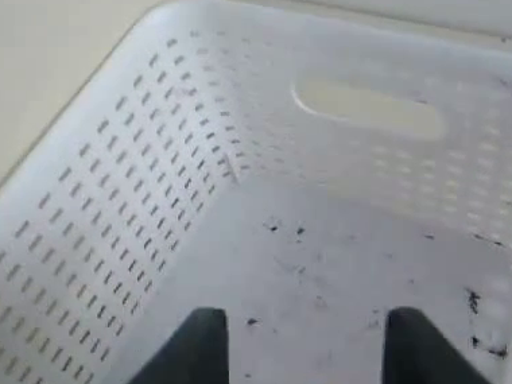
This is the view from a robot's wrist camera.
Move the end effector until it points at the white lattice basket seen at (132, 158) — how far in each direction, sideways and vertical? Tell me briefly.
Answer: You'd go 5.7 cm left and 0.1 cm up.
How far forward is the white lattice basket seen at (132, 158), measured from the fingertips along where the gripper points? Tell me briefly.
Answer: 10.8 cm forward.
